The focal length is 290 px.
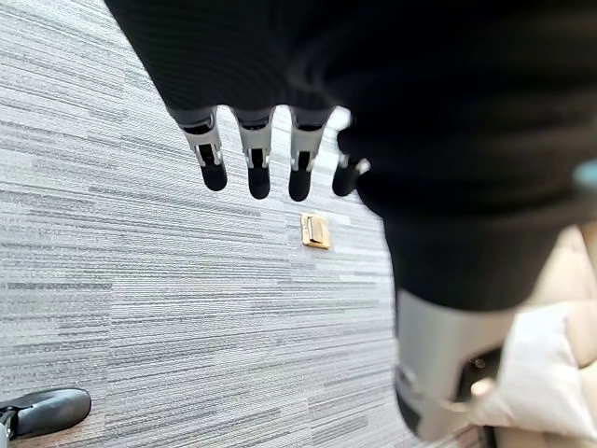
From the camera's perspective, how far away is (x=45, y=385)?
47.2 cm

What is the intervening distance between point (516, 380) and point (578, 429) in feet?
0.707

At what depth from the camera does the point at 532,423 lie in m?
0.979

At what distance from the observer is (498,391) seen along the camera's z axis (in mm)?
1027

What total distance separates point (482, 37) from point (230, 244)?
0.713 m

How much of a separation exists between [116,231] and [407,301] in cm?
65.4

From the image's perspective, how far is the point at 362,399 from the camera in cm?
84.4

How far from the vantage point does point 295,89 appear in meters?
0.078

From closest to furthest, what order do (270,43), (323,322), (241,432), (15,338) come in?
(270,43)
(15,338)
(241,432)
(323,322)

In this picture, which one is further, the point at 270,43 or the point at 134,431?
the point at 134,431

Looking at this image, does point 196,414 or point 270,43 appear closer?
point 270,43

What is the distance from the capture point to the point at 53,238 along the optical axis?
52.4 cm

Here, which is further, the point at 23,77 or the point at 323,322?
the point at 323,322

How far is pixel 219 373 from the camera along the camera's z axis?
63.5 centimetres

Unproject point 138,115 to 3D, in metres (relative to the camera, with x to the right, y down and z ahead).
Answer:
(-0.374, -0.282, 0.660)

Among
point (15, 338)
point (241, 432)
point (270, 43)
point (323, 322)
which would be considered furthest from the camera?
point (323, 322)

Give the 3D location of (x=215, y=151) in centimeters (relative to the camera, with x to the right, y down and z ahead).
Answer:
(-4.6, -4.6, 15.1)

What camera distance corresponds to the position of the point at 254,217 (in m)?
0.777

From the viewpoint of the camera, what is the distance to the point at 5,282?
1.556ft

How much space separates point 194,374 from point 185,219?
0.334 meters

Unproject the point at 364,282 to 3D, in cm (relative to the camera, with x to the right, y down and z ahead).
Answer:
(19.6, 13.8, 96.4)

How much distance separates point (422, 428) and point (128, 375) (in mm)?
613

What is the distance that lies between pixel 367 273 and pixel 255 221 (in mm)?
434
